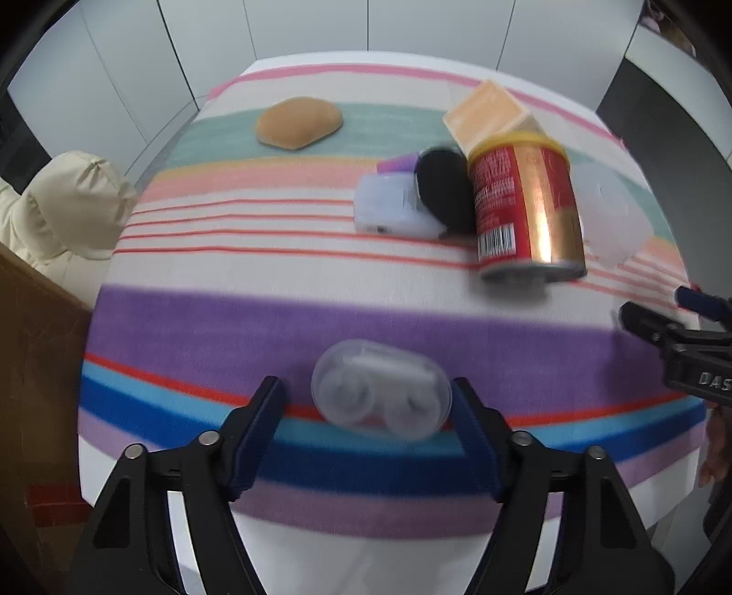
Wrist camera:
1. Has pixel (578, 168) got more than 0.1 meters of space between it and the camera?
yes
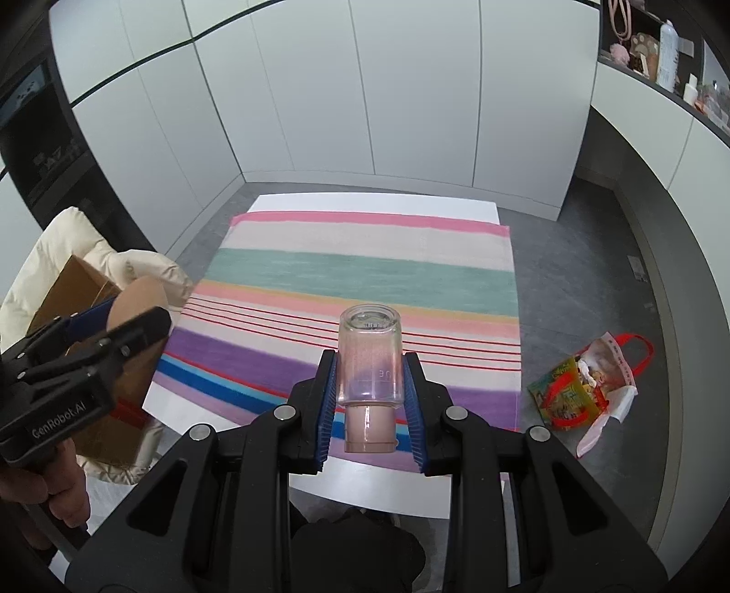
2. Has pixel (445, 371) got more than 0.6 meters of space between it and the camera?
no
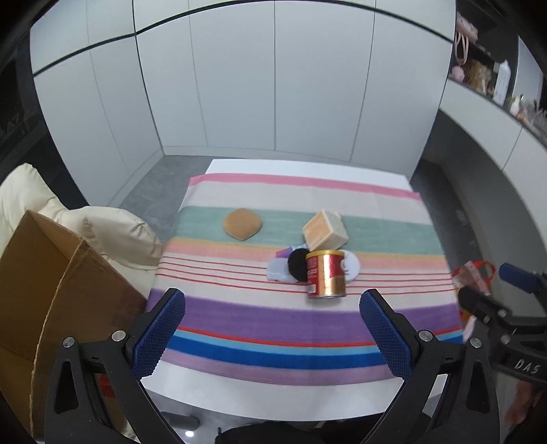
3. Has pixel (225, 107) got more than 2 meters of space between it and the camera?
no
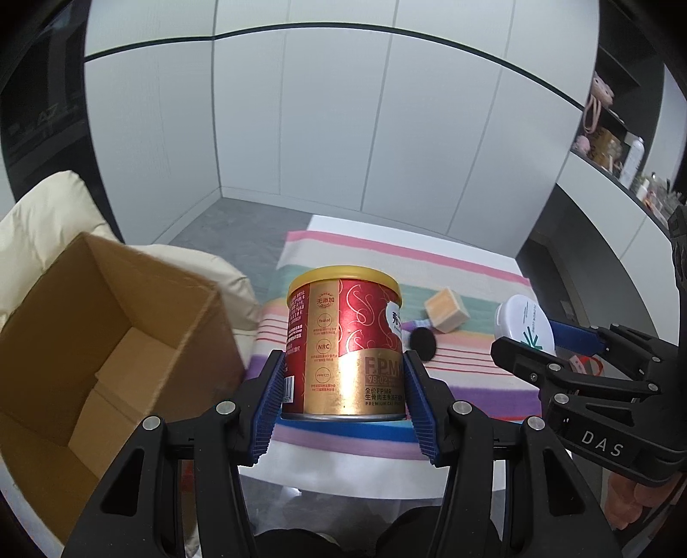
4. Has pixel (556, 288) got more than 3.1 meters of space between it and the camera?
no
